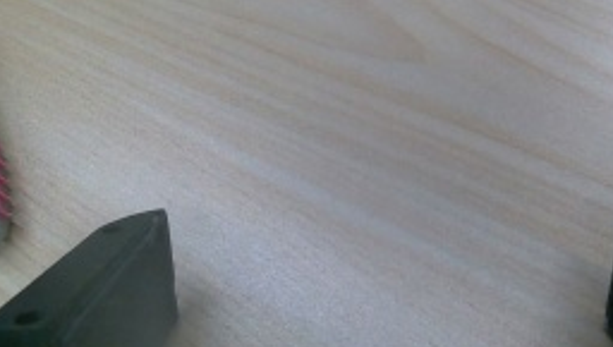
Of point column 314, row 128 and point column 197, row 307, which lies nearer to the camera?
point column 197, row 307

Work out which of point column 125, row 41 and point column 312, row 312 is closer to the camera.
point column 312, row 312

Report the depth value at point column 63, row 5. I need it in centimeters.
15.1

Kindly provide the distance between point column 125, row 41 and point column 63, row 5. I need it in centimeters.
2.5

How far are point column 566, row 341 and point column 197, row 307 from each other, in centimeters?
7.0

